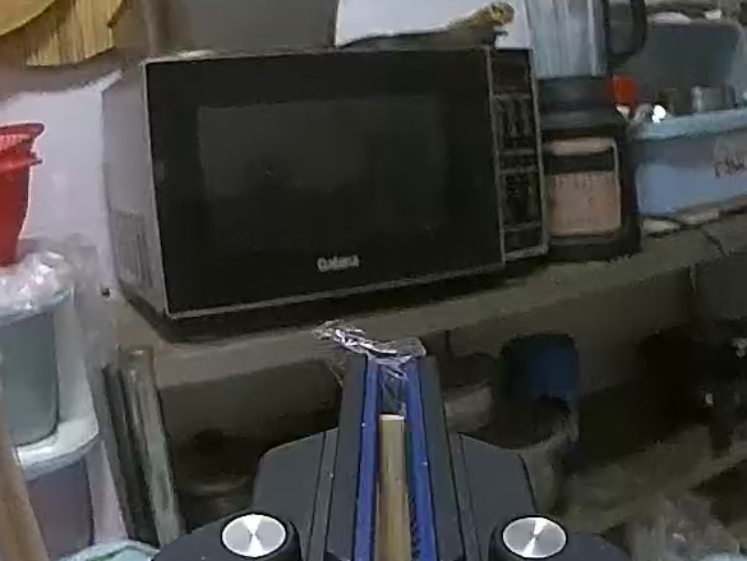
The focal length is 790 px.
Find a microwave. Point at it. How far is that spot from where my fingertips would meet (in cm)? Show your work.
Where the fingertips would meet: pixel (395, 404), depth: about 12.9 cm
Microwave: pixel (264, 182), depth: about 78.6 cm
Ahead = object depth - fingertip depth = 78.6 - 12.9 = 65.7 cm
Right of the fingertips: about -12.6 cm
Down from the fingertips: about -4.3 cm
Total distance = sqrt(ahead^2 + right^2 + down^2) = sqrt(65.7^2 + (-12.6)^2 + (-4.3)^2) = 67.0 cm
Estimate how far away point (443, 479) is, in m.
0.09
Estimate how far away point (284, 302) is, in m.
0.80
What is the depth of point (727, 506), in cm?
122.5
